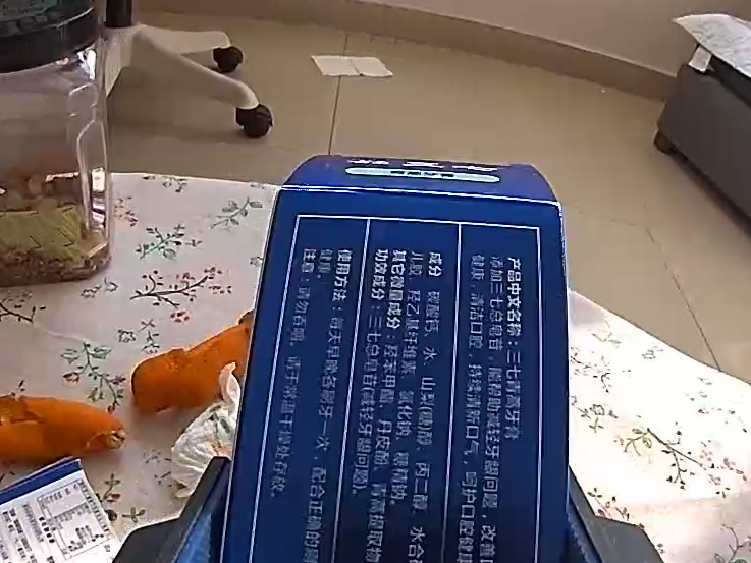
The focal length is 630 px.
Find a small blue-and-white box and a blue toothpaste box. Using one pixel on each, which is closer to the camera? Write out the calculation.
Small blue-and-white box: pixel (49, 539), depth ≈ 22.4 cm
Blue toothpaste box: pixel (400, 457), depth ≈ 9.9 cm
Depths: 9.9 < 22.4
Closer: blue toothpaste box
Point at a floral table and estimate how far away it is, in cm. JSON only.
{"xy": [686, 457], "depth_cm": 33.9}
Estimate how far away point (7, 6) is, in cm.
29.0
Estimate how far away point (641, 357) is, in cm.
42.8
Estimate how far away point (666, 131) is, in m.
1.388
